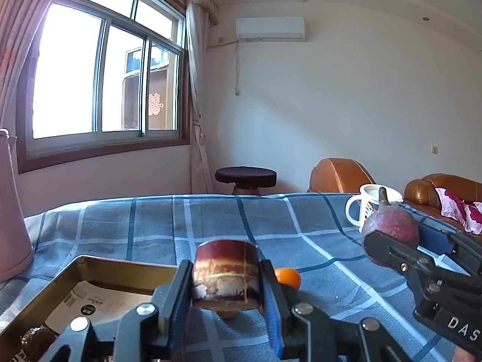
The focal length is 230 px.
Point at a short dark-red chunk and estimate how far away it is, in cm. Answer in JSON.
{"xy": [226, 273], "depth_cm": 9.5}
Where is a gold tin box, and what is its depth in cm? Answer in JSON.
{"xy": [80, 266], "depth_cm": 23.5}
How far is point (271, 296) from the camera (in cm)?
8.6
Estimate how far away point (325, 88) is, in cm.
202.6
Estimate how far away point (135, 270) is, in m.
0.237
